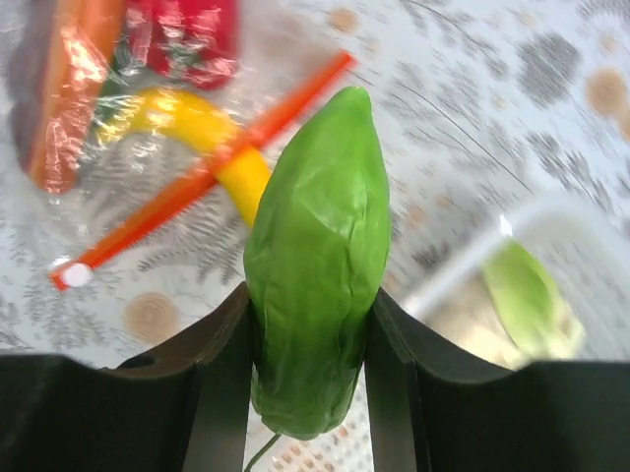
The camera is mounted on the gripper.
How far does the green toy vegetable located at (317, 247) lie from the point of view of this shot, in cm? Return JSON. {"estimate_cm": 9.8}
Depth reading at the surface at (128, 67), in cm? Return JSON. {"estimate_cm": 27.5}
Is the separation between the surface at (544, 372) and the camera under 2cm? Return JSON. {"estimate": false}
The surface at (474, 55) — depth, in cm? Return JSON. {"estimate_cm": 31.8}
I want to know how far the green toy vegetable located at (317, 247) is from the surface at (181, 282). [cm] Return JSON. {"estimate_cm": 23.0}
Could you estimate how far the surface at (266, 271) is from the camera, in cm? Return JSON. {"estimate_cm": 10.6}
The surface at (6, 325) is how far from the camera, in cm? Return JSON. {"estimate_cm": 28.6}
